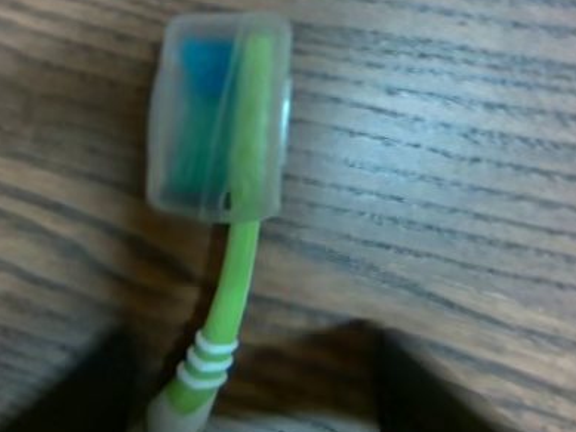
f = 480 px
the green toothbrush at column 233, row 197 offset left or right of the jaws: 0.3cm to the left
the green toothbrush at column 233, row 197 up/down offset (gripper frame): 3.0cm up
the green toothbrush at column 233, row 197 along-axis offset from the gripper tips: 0.7cm
